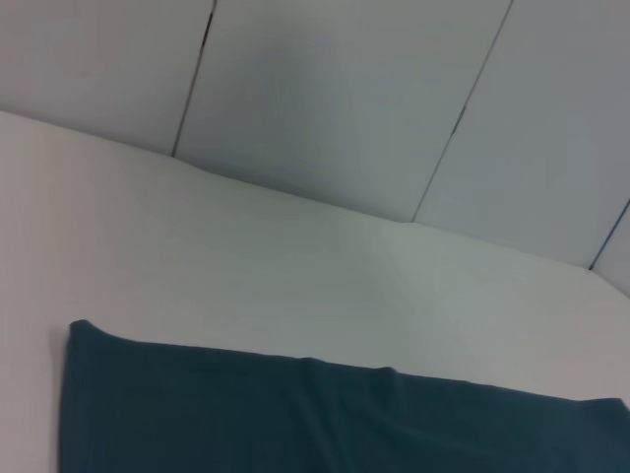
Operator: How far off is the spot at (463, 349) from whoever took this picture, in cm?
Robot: 60.5 cm.
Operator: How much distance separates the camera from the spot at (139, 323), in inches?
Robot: 17.5 in.
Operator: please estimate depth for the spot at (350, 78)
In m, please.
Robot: 0.822 m.
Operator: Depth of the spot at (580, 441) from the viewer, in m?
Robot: 0.509 m.
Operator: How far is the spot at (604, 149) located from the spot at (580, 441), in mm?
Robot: 580 mm.
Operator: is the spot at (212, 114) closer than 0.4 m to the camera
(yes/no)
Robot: No.
